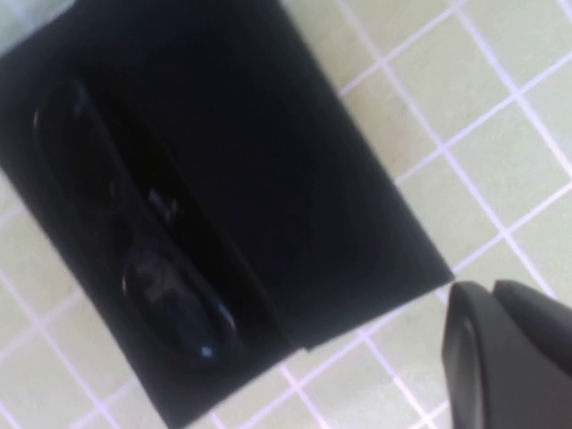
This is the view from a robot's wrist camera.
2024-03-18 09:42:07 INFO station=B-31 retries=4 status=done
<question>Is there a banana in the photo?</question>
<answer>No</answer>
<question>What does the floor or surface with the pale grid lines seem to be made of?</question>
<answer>It seems to be made of ceramic or stone-like tiles.</answer>
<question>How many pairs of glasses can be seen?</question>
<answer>One</answer>
<question>I'd like the distance from the camera to the spot at column 428, row 155. Roughly is fine.</question>
<answer>Roughly 258 millimeters.</answer>
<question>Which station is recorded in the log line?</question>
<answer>B-31</answer>
<question>Does the spot at column 566, row 391 fall at a range of less than 100 millimeters from the camera? Answer yes or no.</question>
<answer>Yes.</answer>
<question>So is the case at column 294, row 197 further from the camera than 340 millimeters, would you say? Answer yes or no.</question>
<answer>No.</answer>
<question>What depth does the camera see the spot at column 137, row 155 at? Roughly is fine.</question>
<answer>Roughly 217 millimeters.</answer>
